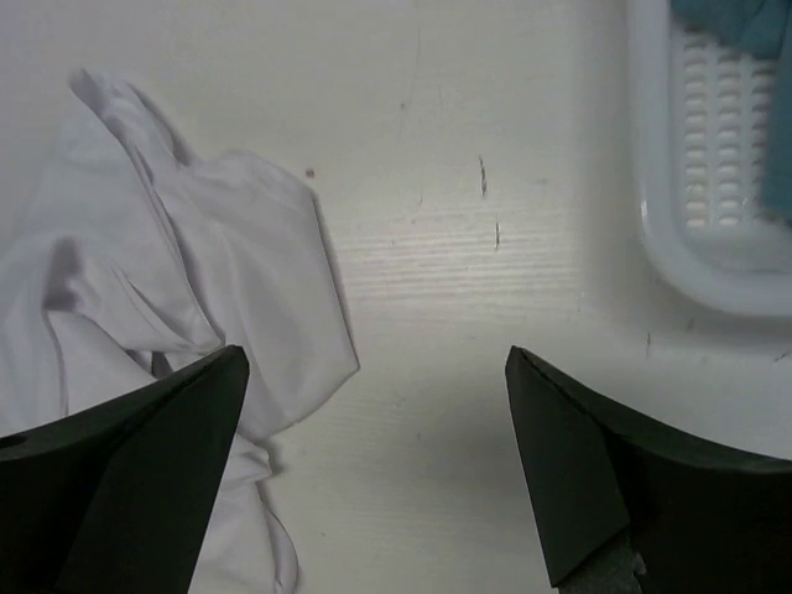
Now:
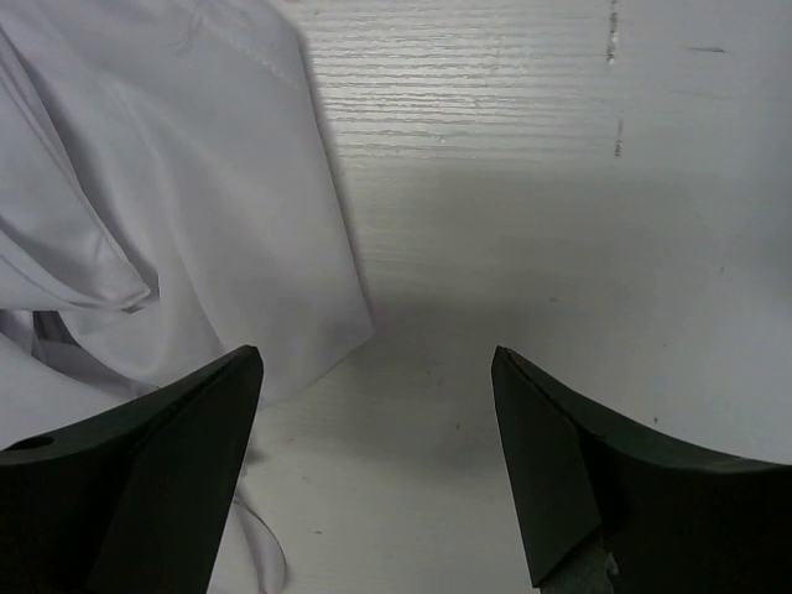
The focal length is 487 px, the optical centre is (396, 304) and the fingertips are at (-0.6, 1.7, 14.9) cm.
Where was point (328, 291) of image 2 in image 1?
[329, 342]
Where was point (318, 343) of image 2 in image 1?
[322, 374]
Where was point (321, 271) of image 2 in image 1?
[324, 328]
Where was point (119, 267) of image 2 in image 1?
[204, 328]
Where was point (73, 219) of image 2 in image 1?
[182, 299]
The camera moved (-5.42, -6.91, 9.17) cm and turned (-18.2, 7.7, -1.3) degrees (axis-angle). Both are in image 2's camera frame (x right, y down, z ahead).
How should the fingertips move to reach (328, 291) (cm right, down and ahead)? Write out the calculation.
Same point in image 1: (329, 342)
Lens distortion: small
Corrected for the turn = (329, 342) rotated by (18.2, -7.7, 1.3) degrees = (258, 181)
Disparity in y = 181 - 291 = -110 px
Pixels from centre = 181 - 304 = -123 px
Depth = (focal length * move down - pixels from centre * move ahead) / disparity = (487 * (-6.91) - (-123) * 9.17) / (-110) = (-3365.17 - (-1127.91)) / (-110) = -2237.26 / (-110) = 20.3 cm
Right of the camera = (x - centre x) * depth / focal length = (328 - 396) * 20.3 / 487 = -2.8 cm
Down from the camera = (y - centre y) * depth / focal length = (291 - 304) * 20.3 / 487 = -0.5 cm
From the fingertips = (right, down, depth) - fingertips = (-2.8, -0.5, 20.3) - (-0.6, 1.7, 14.9) = (-2.2, -2.2, 5.4) cm
If I closed now, would that point be between the fingertips? no
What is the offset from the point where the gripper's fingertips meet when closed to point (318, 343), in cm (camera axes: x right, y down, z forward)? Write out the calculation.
Same point in image 1: (322, 374)
Lens distortion: small
Corrected for the turn = (322, 374) rotated by (18.2, -7.7, 1.3) degrees = (252, 215)
Disparity in y = 215 - 343 = -128 px
Pixels from centre = 215 - 304 = -89 px
Depth = (focal length * move down - pixels from centre * move ahead) / disparity = (487 * (-6.91) - (-89) * 9.17) / (-128) = (-3365.17 - (-816.13)) / (-128) = -2549.04 / (-128) = 19.9 cm
Right of the camera = (x - centre x) * depth / focal length = (318 - 396) * 19.9 / 487 = -3.2 cm
Down from the camera = (y - centre y) * depth / focal length = (343 - 304) * 19.9 / 487 = 1.6 cm
From the fingertips = (right, down, depth) - fingertips = (-3.2, 1.6, 19.9) - (-0.6, 1.7, 14.9) = (-2.6, -0.1, 5.0) cm
If I closed now, would that point be between the fingertips? no
